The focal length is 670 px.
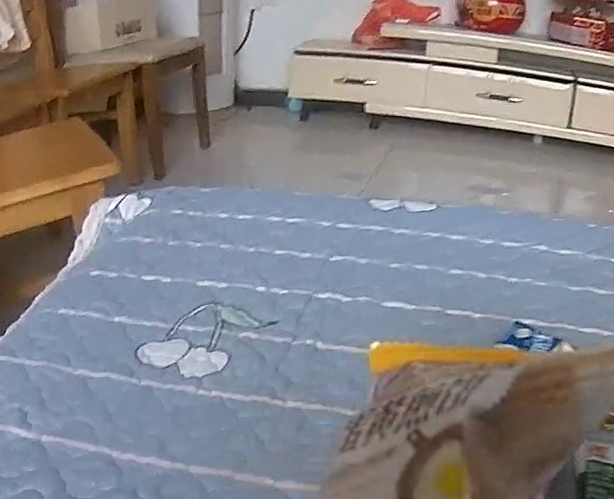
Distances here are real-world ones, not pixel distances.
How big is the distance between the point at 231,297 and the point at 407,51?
238.8cm

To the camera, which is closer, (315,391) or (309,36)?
(315,391)

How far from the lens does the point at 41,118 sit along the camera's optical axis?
1654mm

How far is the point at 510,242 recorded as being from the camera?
57.3 centimetres

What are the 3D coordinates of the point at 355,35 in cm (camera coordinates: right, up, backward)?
(18.6, 93.4, -281.7)

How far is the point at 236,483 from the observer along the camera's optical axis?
32.1 centimetres

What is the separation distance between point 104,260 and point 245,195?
170mm

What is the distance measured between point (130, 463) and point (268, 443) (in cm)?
7.6

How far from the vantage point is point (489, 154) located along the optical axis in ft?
8.210

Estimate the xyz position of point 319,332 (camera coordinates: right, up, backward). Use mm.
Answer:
(8, -55, -448)

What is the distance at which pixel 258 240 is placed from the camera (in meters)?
0.583

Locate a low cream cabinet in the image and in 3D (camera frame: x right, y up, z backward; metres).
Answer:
(561,101), at (0.961, 0.609, -2.464)

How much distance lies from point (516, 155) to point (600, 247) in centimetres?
203.9

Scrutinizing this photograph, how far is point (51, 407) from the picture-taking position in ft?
1.250

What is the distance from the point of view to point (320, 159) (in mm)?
2415

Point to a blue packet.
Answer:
[530, 337]

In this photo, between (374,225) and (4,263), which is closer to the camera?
(374,225)

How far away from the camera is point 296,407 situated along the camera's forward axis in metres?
0.378

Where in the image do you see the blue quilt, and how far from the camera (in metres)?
(184, 424), 0.364 metres

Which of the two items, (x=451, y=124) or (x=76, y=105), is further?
(x=451, y=124)
